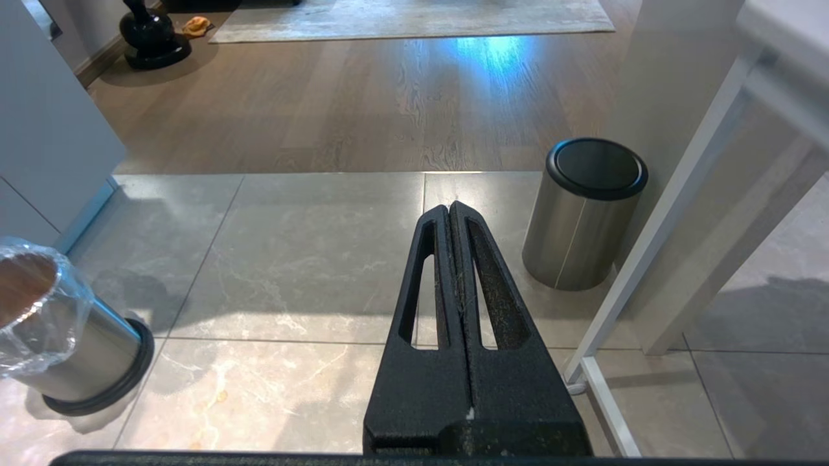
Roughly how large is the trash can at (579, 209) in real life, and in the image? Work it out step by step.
Actual size ≈ 35.8 cm
Edges: (548, 285), (608, 140)
Apparent size = √((608 − 548)² + (285 − 140)²) = 157 px
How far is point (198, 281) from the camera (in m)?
1.077
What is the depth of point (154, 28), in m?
1.764
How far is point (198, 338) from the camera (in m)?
0.971
